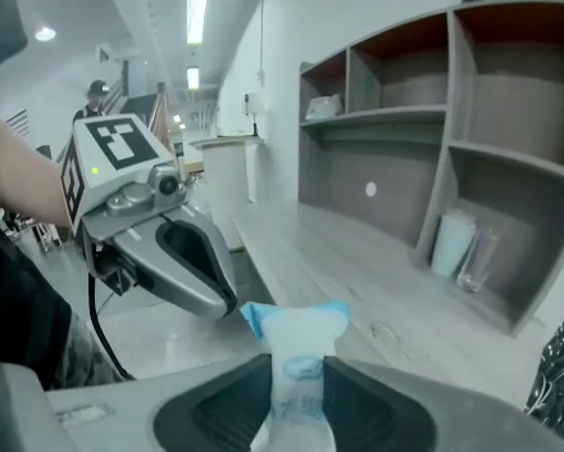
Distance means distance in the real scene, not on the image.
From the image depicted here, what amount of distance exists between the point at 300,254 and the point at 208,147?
1060 mm

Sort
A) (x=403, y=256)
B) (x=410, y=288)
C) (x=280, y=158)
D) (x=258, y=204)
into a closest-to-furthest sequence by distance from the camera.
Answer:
(x=410, y=288)
(x=403, y=256)
(x=258, y=204)
(x=280, y=158)

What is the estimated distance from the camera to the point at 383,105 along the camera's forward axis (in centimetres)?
53.4

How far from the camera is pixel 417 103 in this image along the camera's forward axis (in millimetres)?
426

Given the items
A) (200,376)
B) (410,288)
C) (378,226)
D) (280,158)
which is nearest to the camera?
(200,376)

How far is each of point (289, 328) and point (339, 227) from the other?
540mm

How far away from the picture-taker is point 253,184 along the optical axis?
2188mm

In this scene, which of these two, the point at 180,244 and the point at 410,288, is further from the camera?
the point at 410,288

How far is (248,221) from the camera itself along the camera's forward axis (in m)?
0.699

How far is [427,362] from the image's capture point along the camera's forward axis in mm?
171

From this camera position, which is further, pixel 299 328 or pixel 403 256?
pixel 403 256

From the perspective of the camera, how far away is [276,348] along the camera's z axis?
101mm

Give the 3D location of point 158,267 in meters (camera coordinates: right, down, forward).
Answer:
(-0.094, 0.028, 0.132)

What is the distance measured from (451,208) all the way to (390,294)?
0.869ft

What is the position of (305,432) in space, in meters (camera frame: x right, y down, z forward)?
(0.011, 0.119, 0.074)

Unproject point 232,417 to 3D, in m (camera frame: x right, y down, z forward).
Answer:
(-0.023, 0.078, 0.056)

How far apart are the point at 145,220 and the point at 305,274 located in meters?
0.303

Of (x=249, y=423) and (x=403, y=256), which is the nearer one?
(x=249, y=423)

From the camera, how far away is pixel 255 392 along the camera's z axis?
0.247 feet

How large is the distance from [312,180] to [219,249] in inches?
30.61

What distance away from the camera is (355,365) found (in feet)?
0.267

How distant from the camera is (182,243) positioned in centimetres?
18.0

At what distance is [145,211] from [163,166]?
0.044 meters
